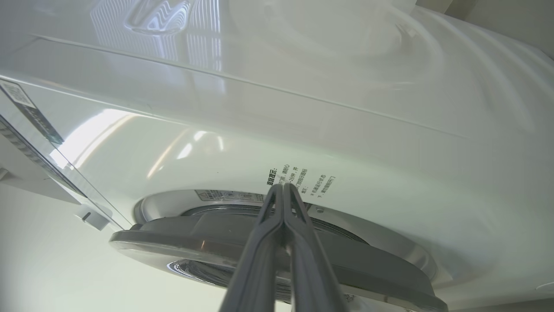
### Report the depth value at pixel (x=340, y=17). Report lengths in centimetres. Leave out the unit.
23.5

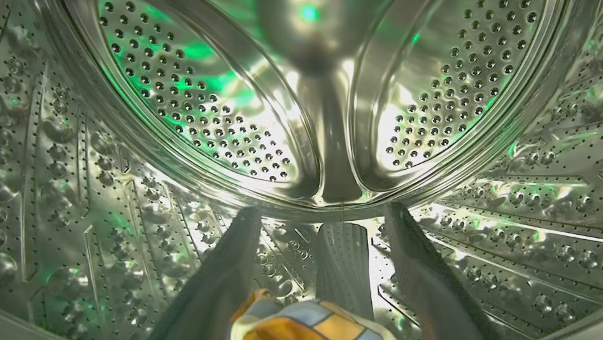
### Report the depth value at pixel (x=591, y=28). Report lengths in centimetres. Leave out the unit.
21.5

